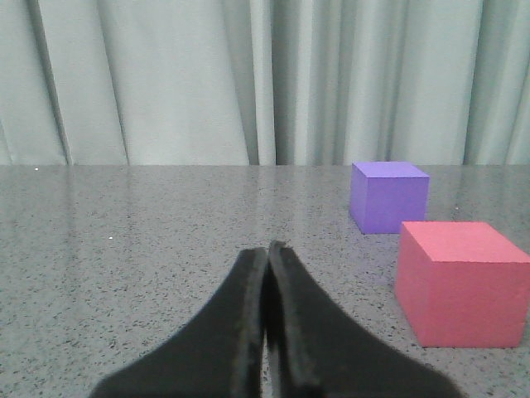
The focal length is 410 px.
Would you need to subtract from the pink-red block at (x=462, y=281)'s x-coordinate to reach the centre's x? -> yes
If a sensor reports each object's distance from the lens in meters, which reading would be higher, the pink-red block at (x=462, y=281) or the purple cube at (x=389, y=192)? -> the purple cube
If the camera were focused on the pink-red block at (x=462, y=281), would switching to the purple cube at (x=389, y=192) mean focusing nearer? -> no
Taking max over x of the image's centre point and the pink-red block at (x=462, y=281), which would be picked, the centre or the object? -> the object
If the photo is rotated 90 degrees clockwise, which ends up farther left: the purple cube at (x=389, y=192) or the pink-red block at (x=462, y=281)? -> the pink-red block
